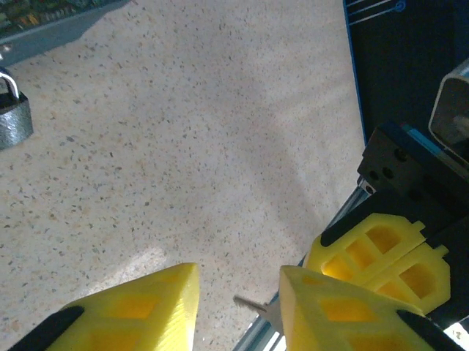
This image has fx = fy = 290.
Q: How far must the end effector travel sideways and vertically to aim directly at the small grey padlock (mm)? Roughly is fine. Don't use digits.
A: One hundred fifteen millimetres to the left and thirty-five millimetres up.
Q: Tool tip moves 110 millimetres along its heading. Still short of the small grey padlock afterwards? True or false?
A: False.
